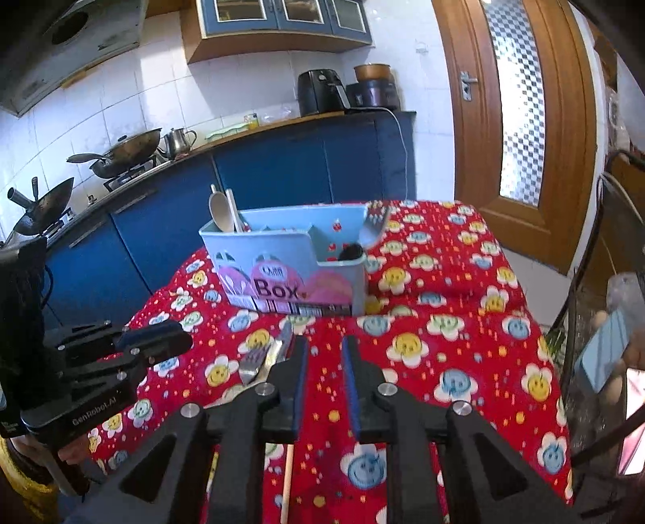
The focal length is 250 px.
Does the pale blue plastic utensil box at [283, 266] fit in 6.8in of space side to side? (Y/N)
Y

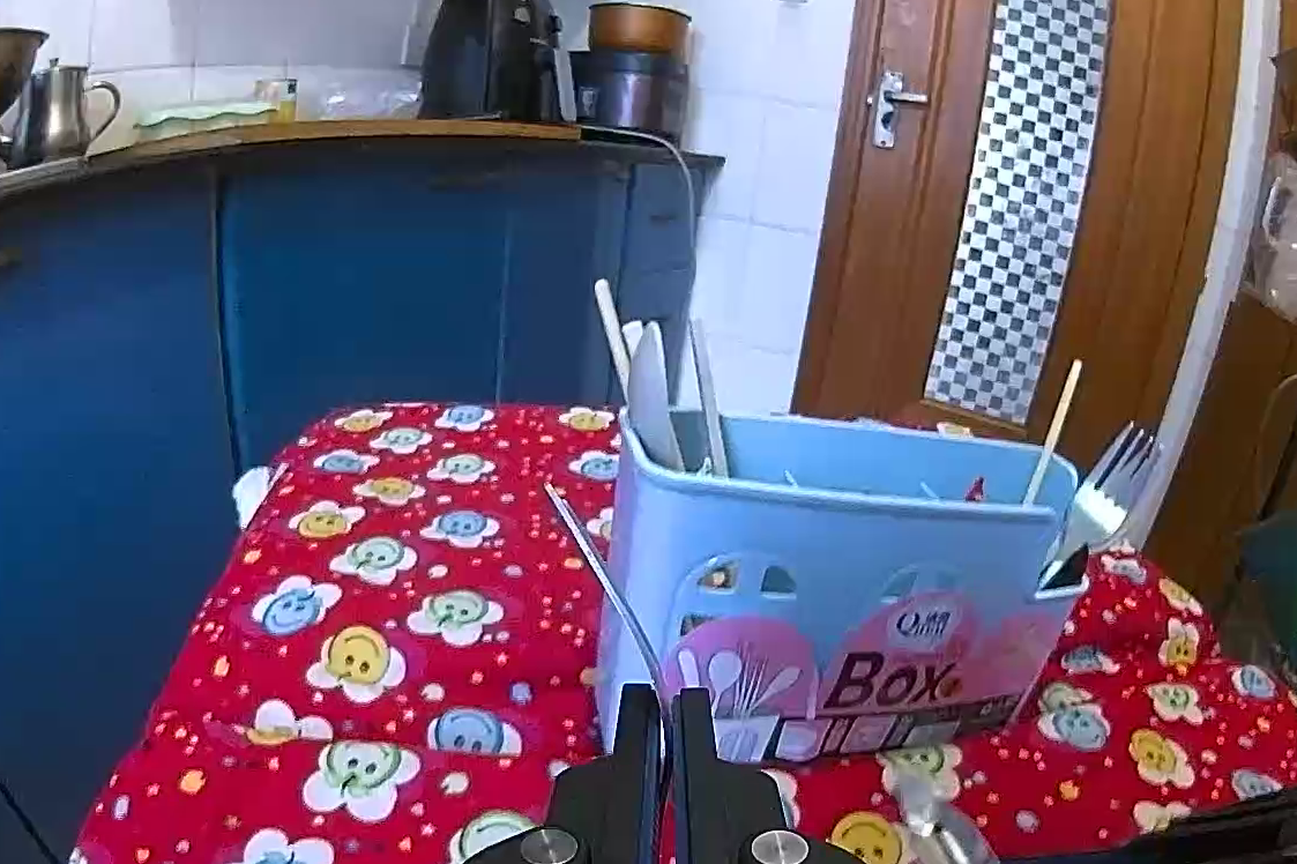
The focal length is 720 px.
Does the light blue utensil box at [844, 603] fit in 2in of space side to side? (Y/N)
N

